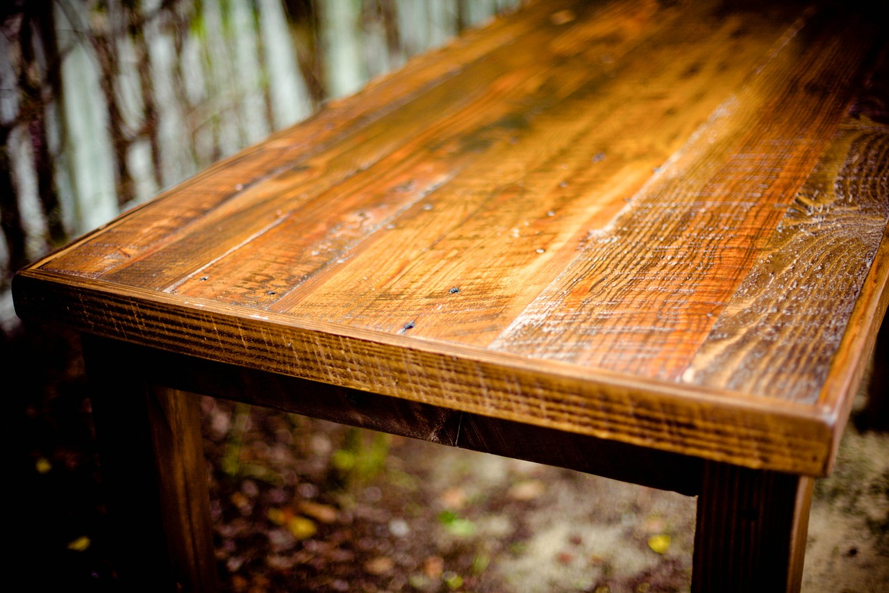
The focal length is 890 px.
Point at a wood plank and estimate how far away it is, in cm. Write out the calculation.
Position in the image: (449, 376)
Edges: (13, 288), (828, 444)
Span in the image = sqrt((828 - 13)^2 + (444 - 288)^2) = 830 px
Actual span: about 82.7 cm
Depth = focal length * actual span / span in the image = 890 * 82.7 / 830 = 88.7 cm
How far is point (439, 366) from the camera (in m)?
0.895
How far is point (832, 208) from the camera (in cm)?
109.6
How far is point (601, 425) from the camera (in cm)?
84.8
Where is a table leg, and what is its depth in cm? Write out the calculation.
Position in the image: (151, 475)
Edges: (112, 344), (181, 589)
Span in the image = sqrt((181 - 112)^2 + (589 - 344)^2) = 255 px
Actual span: about 34.0 cm
Depth = focal length * actual span / span in the image = 890 * 34.0 / 255 = 118.7 cm
